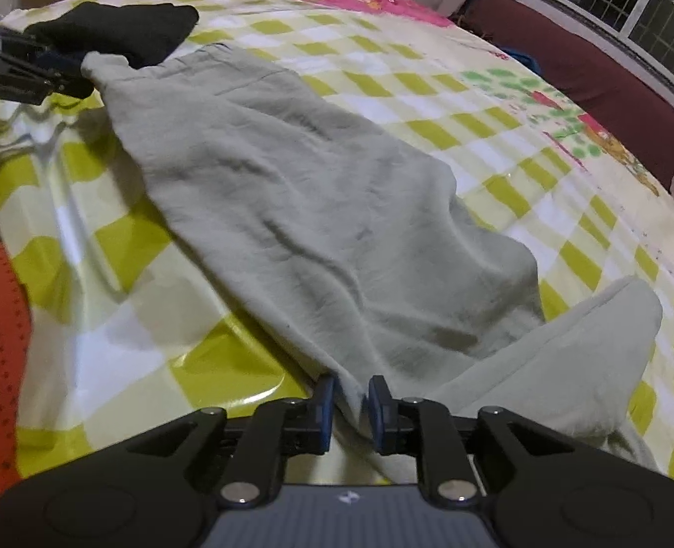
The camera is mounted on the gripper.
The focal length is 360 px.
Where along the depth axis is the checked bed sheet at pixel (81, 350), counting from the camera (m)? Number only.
0.145
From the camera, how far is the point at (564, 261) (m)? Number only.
0.309
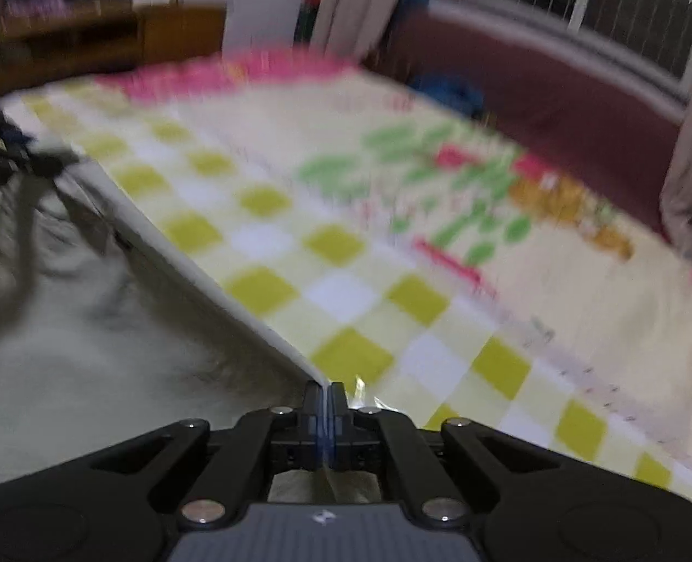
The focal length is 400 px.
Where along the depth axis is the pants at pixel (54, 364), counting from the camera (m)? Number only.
0.206
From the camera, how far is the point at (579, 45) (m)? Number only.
1.523
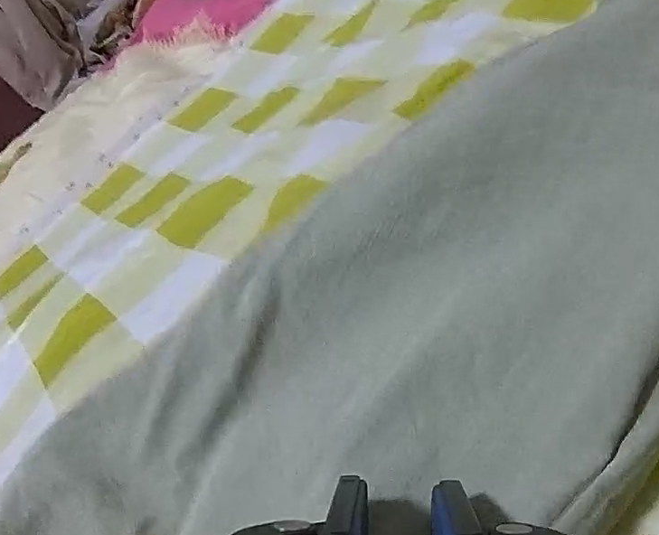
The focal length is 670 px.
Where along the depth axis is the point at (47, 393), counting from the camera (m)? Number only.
0.334
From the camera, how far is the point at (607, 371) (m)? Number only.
0.156
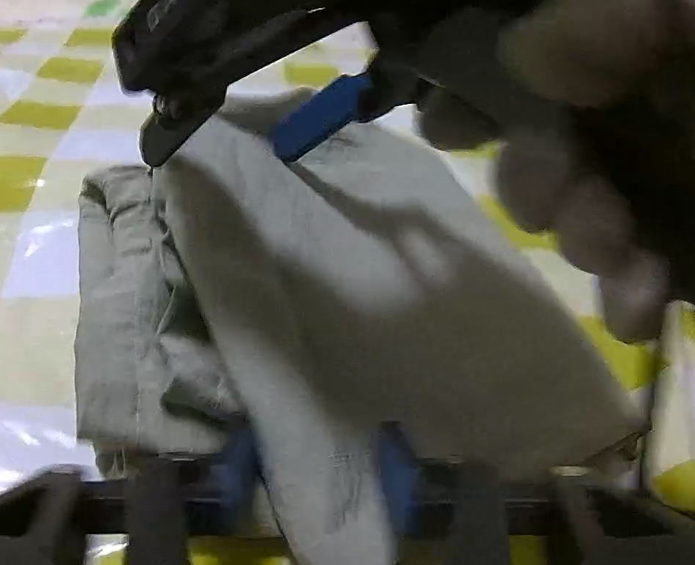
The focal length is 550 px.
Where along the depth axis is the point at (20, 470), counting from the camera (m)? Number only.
0.148
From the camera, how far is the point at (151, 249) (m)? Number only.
0.211
